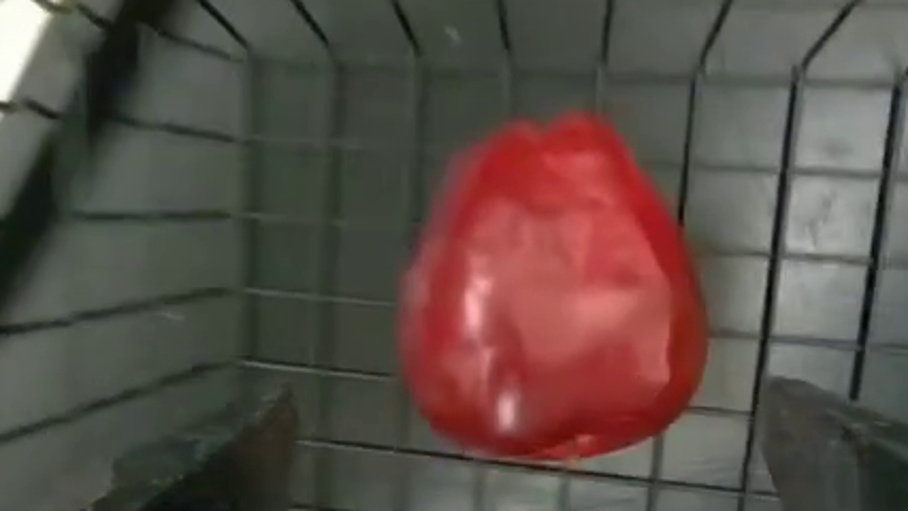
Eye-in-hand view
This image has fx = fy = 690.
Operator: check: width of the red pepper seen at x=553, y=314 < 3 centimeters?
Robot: No.
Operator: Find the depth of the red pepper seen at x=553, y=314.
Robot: Approx. 147 millimeters.
